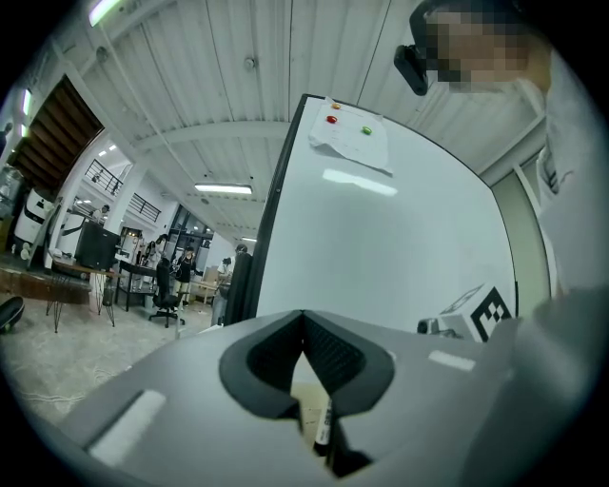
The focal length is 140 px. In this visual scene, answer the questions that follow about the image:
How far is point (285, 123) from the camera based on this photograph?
1.299 meters

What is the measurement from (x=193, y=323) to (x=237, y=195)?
265.8cm

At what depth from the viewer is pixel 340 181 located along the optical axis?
0.784 feet

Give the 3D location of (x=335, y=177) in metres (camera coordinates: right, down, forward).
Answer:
(0.056, -0.117, 0.240)

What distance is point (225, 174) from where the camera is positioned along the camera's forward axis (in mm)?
2184

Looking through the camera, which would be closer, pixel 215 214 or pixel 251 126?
pixel 251 126

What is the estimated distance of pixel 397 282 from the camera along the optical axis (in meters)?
0.200

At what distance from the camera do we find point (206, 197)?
264.3cm

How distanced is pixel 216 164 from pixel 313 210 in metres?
2.564

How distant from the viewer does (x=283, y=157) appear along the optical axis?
24.1 cm

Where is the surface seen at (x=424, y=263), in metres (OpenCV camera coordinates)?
(0.219, 0.038, 0.214)

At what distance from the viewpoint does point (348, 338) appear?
63 millimetres

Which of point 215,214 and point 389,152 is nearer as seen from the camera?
point 389,152

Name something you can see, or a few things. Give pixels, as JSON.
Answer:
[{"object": "box", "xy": [306, 404]}]

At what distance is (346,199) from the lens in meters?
0.230

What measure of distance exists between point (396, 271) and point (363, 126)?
0.379 m

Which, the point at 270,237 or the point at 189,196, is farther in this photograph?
the point at 189,196

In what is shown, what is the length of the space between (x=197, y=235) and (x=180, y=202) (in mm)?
915
